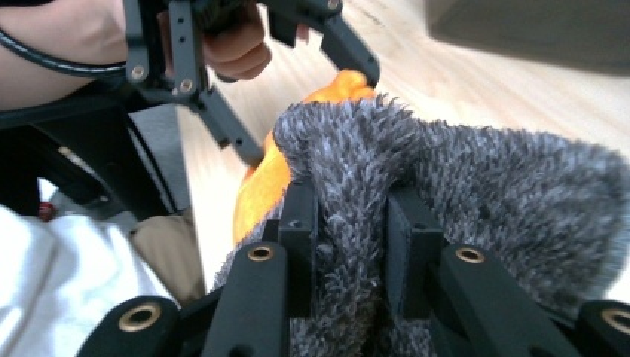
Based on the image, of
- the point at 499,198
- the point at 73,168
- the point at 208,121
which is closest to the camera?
the point at 499,198

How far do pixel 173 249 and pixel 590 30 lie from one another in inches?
18.10

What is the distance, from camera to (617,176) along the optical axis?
0.091 metres

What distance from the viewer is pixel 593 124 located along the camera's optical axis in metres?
0.236

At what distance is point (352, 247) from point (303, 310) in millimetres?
19

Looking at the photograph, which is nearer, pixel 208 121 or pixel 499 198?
pixel 499 198

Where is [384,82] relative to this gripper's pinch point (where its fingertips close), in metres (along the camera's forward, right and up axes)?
(0.206, 0.060, 0.101)

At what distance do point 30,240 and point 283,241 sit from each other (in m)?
0.335

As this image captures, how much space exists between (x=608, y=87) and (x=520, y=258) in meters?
0.253

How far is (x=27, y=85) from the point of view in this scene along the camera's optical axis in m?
0.303

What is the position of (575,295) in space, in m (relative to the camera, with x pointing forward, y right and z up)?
(0.093, 0.076, -0.034)

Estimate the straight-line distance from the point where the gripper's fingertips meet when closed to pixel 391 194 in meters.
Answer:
0.030

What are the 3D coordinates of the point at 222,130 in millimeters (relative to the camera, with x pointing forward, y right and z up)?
(144, -41, 21)

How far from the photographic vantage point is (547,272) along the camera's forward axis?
3.63 inches

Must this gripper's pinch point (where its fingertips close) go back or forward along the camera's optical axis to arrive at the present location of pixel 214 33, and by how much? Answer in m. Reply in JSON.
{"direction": "forward", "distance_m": 0.083}

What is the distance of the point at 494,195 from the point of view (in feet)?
0.302

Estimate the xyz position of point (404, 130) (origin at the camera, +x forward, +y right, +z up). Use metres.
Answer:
(0.087, 0.024, 0.013)

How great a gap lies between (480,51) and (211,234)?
301 mm

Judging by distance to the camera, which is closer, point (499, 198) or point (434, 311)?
point (434, 311)

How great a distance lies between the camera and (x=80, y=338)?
25.5 cm

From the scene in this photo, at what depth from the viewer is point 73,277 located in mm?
298

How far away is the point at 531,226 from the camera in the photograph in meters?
0.091

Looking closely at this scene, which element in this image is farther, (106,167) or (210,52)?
(106,167)

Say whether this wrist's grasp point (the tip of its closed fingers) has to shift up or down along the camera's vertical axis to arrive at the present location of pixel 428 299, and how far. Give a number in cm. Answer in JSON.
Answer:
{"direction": "down", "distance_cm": 2.0}

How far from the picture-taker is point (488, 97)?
0.902ft

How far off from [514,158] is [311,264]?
0.065m

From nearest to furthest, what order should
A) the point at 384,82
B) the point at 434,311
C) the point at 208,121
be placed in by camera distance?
the point at 434,311
the point at 208,121
the point at 384,82
